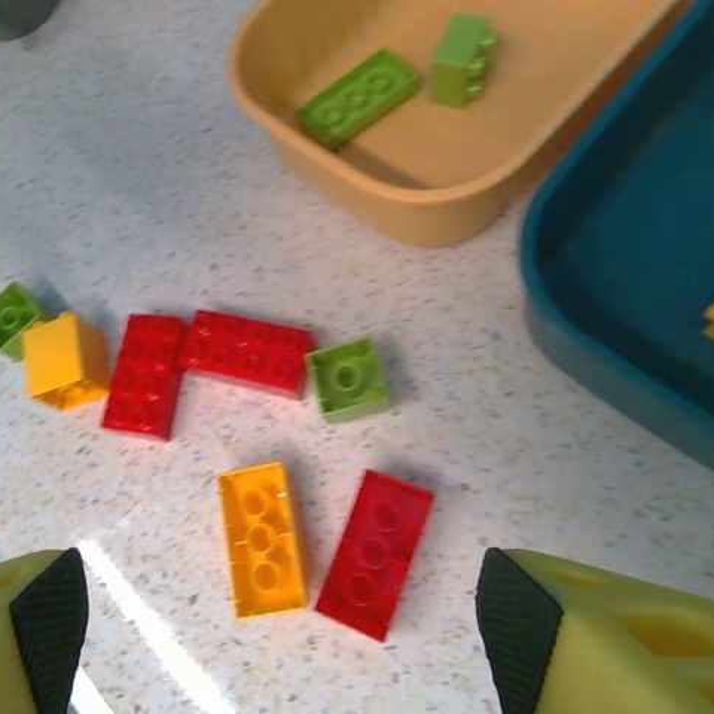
Prompt: Reading the camera's view from left to right, is the gripper reached after the green brick at (378, 85)?
Response: no

Prompt: If a sideways scanning beam hits the green brick at (378, 85) after the yellow brick at (67, 360), is it travelling toward the right or left?
Response: right

Prompt: If y counts upward from the bottom of the image, does max(y of the green brick at (378, 85), y of the yellow brick at (67, 360)) equal the y of the green brick at (378, 85)?
Response: yes

Prompt: If you index the photo as a matrix with rows counted from the top, does the green brick at (378, 85) sit in a later row than the yellow brick at (67, 360)?
Response: no

Prompt: After flipping this image so top swaps with bottom, is the yellow brick at (67, 360) on the right or left?
Response: left

